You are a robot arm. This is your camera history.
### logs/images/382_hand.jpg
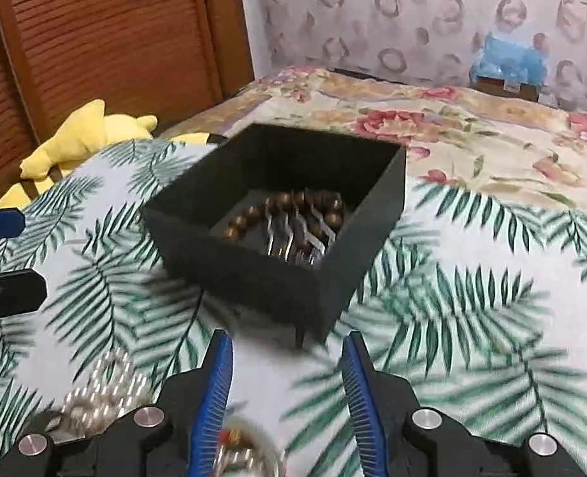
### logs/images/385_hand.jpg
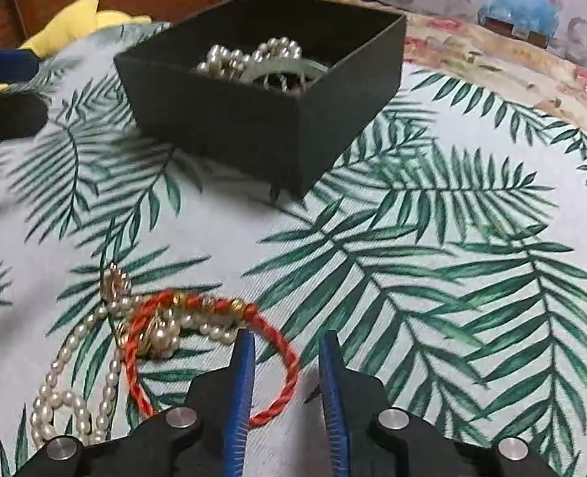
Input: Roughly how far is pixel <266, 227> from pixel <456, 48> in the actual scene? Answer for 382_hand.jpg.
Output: 191.5 centimeters
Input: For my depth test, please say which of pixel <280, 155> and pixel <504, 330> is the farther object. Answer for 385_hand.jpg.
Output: Pixel <280, 155>
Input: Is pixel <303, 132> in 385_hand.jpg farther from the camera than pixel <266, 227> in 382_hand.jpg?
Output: Nope
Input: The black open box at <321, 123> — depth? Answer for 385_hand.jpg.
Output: 17.3 centimeters
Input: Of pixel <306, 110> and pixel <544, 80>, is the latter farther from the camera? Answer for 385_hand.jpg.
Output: Yep
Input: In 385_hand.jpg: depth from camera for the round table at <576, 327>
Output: 13.5 centimeters
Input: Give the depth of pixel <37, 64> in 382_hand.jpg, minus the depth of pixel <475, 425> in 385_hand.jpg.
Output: 64.4 centimeters
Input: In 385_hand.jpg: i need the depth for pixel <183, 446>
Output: 7.0 centimeters
